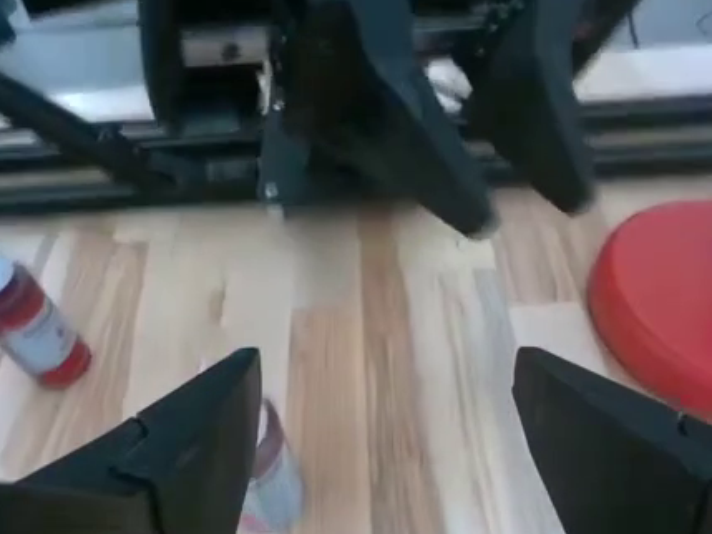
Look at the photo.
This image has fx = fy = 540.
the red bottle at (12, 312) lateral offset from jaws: 0.170 metres left
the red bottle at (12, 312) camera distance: 0.262 metres
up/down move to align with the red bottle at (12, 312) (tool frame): 0.054 metres down
